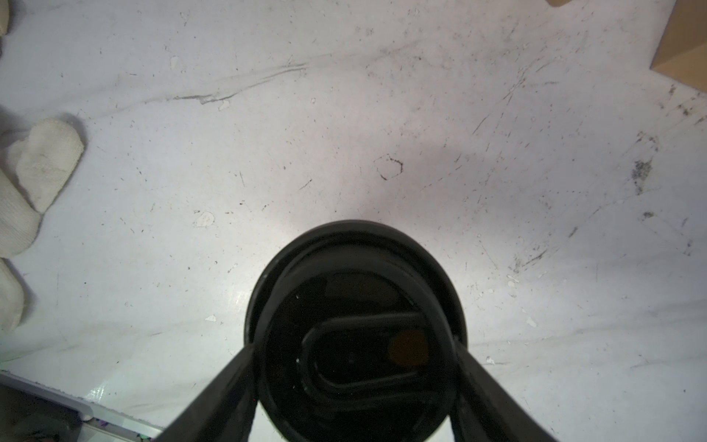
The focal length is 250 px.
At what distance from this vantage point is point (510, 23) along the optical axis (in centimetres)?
21.0

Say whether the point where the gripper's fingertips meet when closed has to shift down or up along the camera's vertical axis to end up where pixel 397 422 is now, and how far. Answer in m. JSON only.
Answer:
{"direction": "down", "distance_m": 0.019}

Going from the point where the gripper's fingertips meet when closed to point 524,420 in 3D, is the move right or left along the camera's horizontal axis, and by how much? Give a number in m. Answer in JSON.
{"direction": "right", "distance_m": 0.042}

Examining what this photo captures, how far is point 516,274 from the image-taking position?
0.214m

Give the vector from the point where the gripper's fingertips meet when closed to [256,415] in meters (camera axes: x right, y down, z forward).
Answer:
(-0.080, 0.114, 0.122)

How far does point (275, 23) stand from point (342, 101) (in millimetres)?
85

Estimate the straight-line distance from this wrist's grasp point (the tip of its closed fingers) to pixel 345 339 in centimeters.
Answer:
0.9

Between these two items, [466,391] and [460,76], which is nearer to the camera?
[466,391]

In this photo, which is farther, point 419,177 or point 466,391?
point 419,177

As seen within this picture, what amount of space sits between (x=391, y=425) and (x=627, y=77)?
0.309m

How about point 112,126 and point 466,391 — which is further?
point 112,126

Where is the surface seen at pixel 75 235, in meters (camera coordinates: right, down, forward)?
(-0.239, 0.017, 0.216)

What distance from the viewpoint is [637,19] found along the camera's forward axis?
20.9 cm

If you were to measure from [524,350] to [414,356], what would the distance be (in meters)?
0.191

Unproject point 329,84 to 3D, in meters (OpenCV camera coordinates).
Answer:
(-0.017, -0.104, 0.212)

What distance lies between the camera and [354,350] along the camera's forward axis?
3.53 inches

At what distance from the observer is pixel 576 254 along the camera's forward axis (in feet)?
0.699

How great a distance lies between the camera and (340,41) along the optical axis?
21.1 cm

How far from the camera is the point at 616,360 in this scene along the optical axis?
214mm

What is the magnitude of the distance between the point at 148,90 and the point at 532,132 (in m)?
0.331

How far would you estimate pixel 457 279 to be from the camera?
0.702ft

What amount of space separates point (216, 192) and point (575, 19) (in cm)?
33.5

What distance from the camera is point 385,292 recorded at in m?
0.089

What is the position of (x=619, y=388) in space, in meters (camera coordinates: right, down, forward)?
(0.234, 0.141, 0.214)

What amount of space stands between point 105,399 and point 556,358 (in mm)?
396
